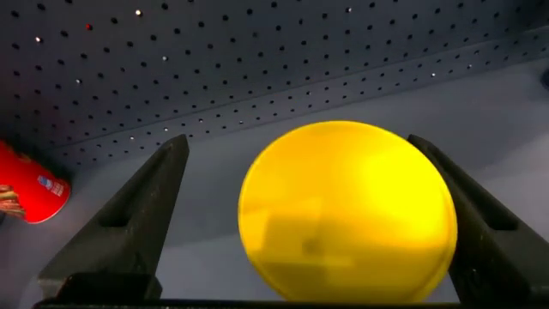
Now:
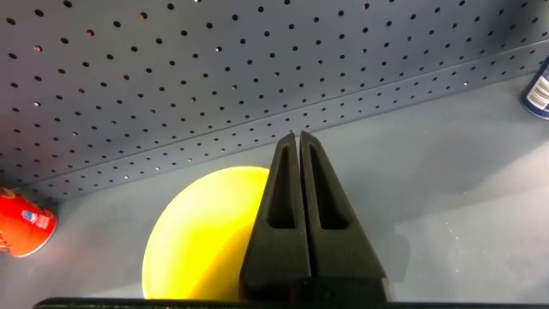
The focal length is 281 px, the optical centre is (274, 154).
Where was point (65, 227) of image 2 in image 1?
[79, 196]
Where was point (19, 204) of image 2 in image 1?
[35, 169]
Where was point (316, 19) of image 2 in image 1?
out of view
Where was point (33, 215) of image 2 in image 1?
[49, 182]
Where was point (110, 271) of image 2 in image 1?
hidden
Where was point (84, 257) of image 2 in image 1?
hidden
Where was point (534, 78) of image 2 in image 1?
out of view
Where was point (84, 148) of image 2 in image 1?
[102, 116]
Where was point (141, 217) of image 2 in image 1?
hidden
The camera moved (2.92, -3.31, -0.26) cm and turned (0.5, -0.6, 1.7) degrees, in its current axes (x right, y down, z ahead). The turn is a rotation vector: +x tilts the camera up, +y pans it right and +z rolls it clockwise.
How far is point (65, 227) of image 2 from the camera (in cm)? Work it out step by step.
Same point in image 1: (79, 196)
Lens distortion: small
With the camera's turn undone = (79, 196) rotated by (-0.5, 0.6, -1.7) degrees = (84, 204)
Disparity in y = 204 - 227 = -23 px
Pixels from centre = 204 - 154 = 50 px
Depth = (focal length · move down - pixels from centre · move ahead) / disparity = (281 · (-3.31) - 50 · (-0.26)) / (-23) = (-930.11 - (-13)) / (-23) = -917.11 / (-23) = 39.9 cm
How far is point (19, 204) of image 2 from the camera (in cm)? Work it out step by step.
Same point in image 1: (35, 169)
Lens distortion: small
With the camera's turn undone = (35, 169) rotated by (-0.5, 0.6, -1.7) degrees = (40, 178)
Disparity in y = 178 - 204 = -26 px
Pixels from centre = 178 - 154 = 24 px
Depth = (focal length · move down - pixels from centre · move ahead) / disparity = (281 · (-3.31) - 24 · (-0.26)) / (-26) = (-930.11 - (-6.24)) / (-26) = -923.87 / (-26) = 35.5 cm
